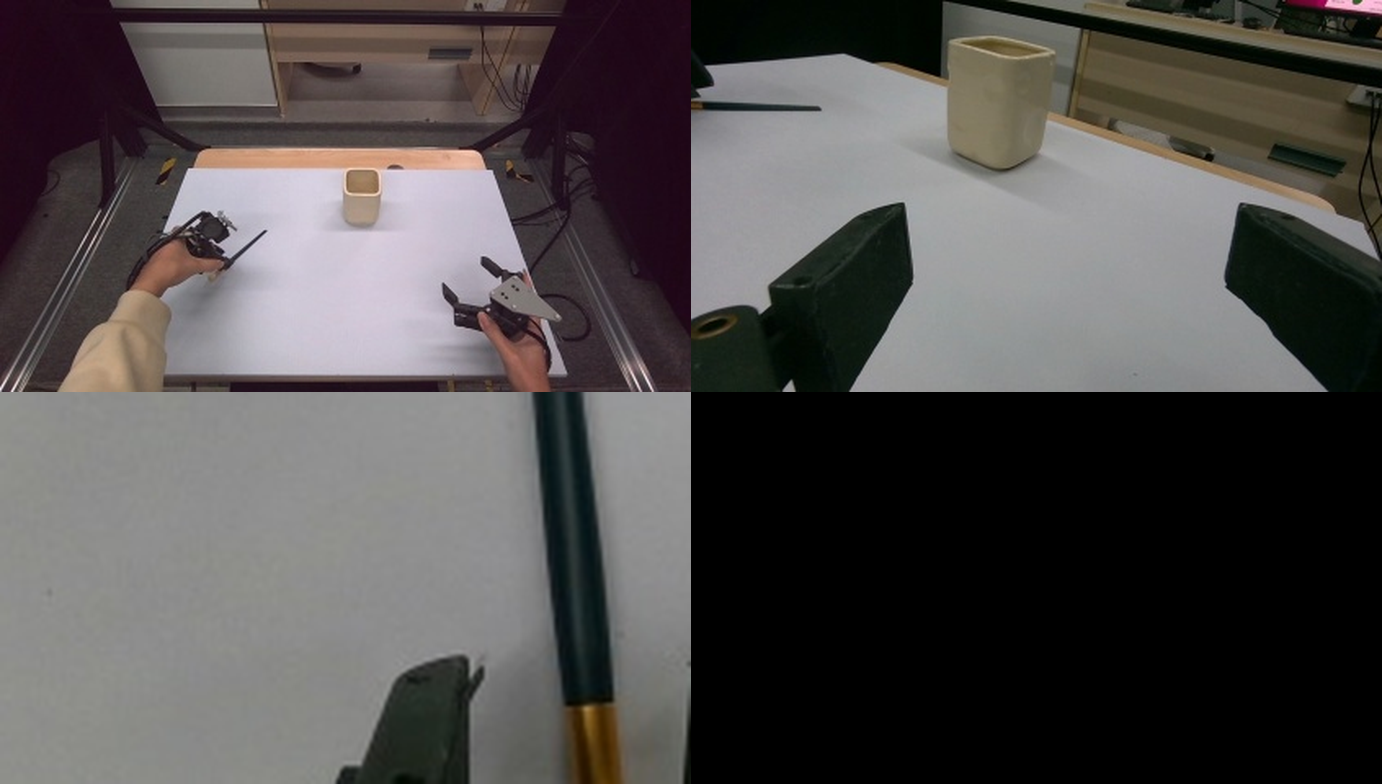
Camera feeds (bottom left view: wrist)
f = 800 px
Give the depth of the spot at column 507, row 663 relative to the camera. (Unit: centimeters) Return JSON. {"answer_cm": 12.1}
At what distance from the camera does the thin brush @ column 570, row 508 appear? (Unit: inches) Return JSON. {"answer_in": 4.6}
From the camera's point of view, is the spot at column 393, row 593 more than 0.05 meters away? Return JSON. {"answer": true}
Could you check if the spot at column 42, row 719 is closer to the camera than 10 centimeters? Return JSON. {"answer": false}
